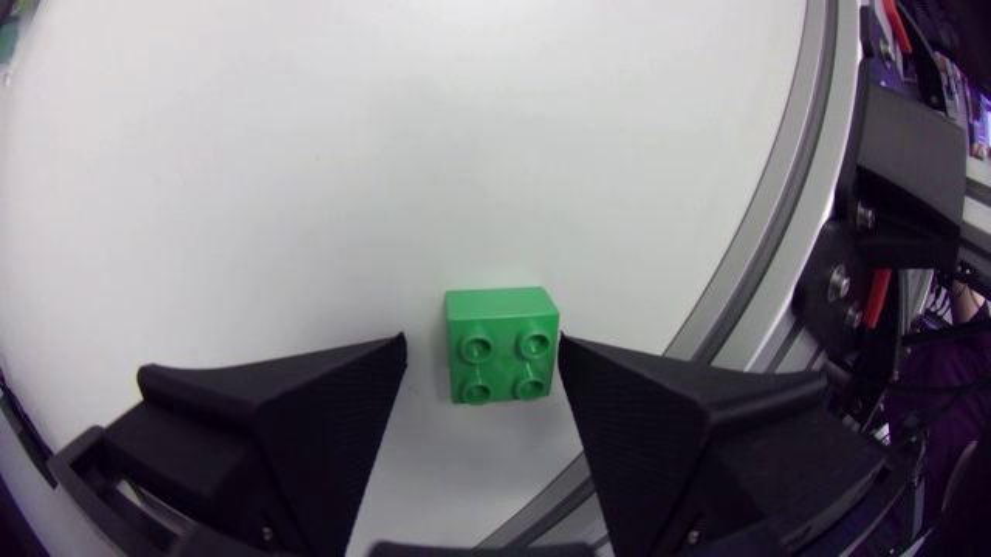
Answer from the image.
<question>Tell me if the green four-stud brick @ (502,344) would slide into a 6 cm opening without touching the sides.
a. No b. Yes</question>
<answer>b.</answer>
